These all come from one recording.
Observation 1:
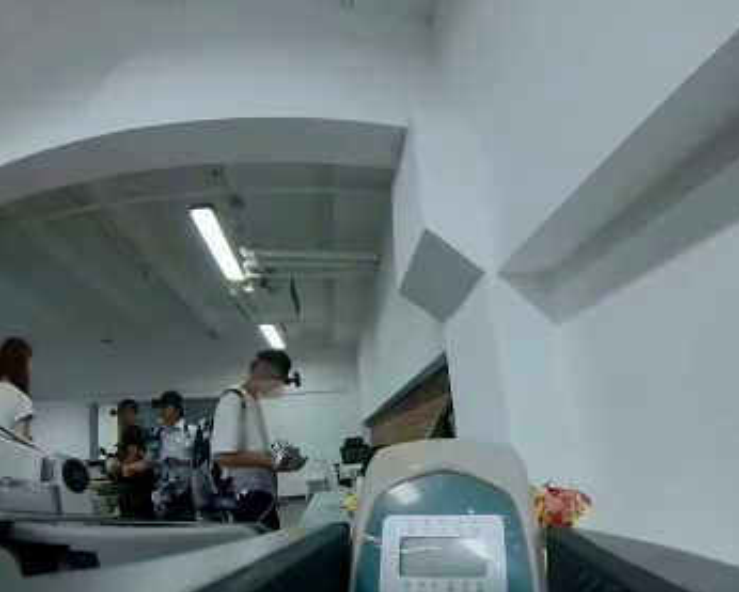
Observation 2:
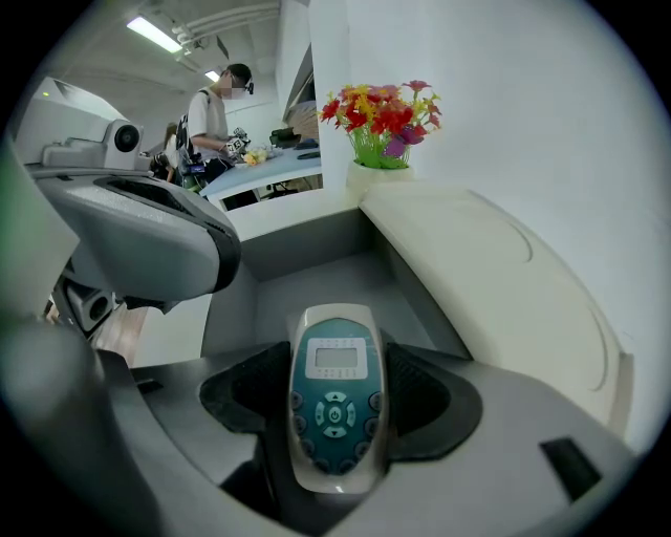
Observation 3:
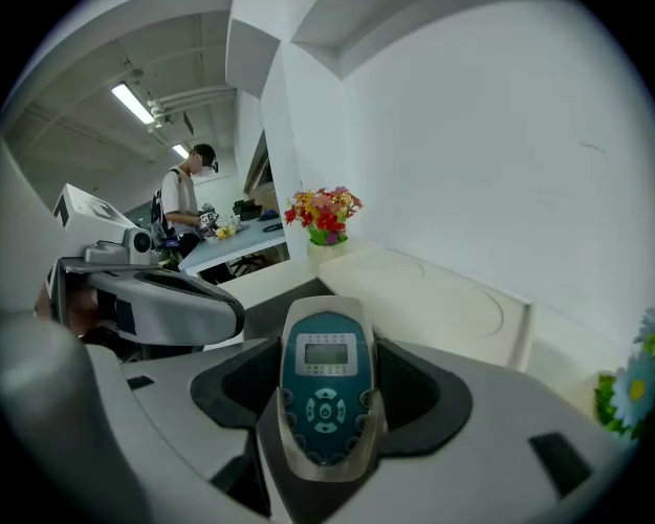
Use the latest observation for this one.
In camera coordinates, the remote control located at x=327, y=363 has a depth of 8 centimetres.
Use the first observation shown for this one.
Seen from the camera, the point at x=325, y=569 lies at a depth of 7 centimetres.
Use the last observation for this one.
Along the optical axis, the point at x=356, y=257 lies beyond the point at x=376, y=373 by 17 centimetres.
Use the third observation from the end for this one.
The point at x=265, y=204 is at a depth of 298 centimetres.
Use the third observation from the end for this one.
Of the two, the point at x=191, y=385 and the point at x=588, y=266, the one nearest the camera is the point at x=588, y=266.
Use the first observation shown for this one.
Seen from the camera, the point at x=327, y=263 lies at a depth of 327 centimetres.
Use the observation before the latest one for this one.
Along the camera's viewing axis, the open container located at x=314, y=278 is 15 centimetres out.
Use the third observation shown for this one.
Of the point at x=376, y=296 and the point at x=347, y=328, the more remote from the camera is the point at x=376, y=296.
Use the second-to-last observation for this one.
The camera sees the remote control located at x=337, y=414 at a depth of 6 centimetres.
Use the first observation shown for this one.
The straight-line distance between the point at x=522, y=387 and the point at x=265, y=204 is 283 centimetres.
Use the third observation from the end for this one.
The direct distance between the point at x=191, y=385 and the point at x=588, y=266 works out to 566 centimetres.
